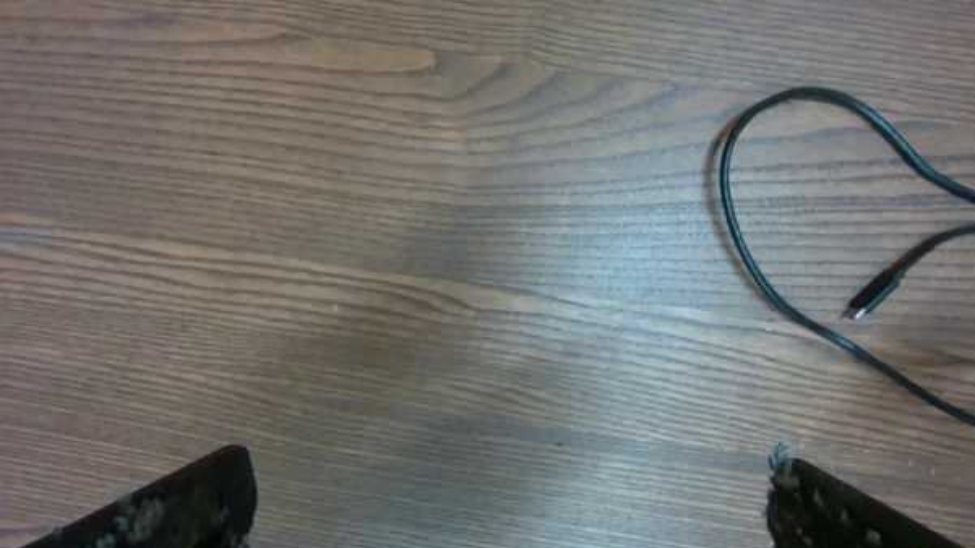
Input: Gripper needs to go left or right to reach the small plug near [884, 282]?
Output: right
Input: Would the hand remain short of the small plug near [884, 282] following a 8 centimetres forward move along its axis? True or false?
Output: true
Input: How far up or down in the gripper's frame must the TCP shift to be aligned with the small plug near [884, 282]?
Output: down 4.6 centimetres
